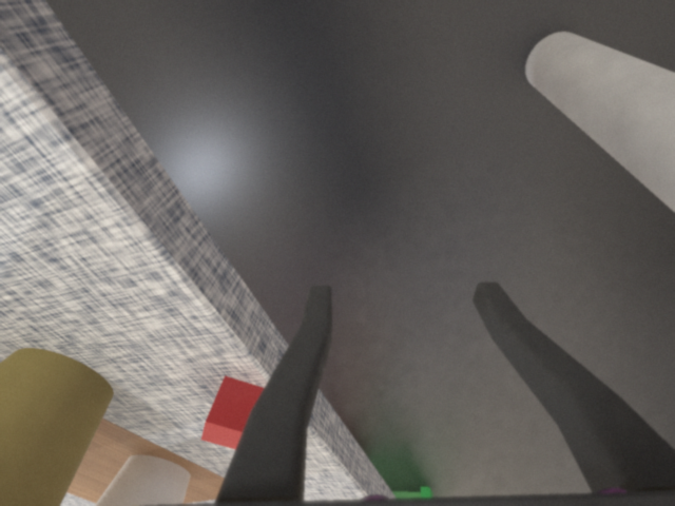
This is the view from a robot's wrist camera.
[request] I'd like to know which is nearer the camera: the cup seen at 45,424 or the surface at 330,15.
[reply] The cup seen at 45,424.
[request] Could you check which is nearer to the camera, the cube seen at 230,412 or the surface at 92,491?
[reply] The cube seen at 230,412.
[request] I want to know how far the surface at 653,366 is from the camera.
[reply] 106.7cm.
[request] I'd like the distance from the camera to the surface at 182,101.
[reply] 74.5cm.
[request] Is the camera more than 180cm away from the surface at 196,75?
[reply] No.
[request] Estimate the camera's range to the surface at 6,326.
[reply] 18.6cm.
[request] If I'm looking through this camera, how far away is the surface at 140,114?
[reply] 77.6cm.
